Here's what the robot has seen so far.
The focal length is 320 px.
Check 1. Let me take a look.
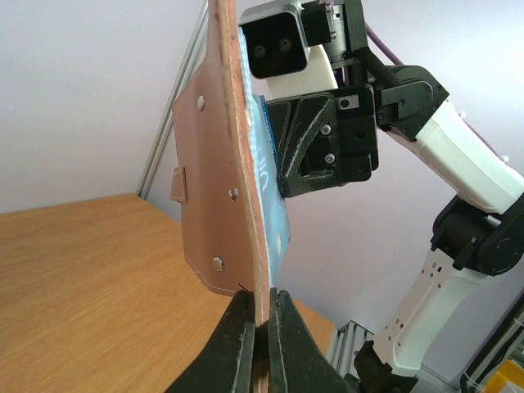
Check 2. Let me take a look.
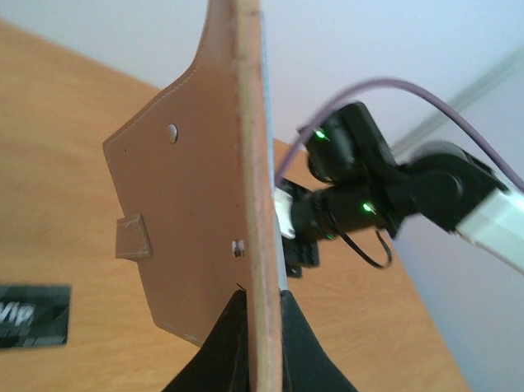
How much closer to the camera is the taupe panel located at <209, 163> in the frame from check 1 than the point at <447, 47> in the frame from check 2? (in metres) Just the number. 0.581
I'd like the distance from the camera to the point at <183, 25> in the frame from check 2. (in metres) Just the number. 0.506
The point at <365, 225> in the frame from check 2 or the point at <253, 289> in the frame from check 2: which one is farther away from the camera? point at <365, 225> in the frame from check 2
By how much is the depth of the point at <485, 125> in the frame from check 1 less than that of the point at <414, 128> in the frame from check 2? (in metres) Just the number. 0.215
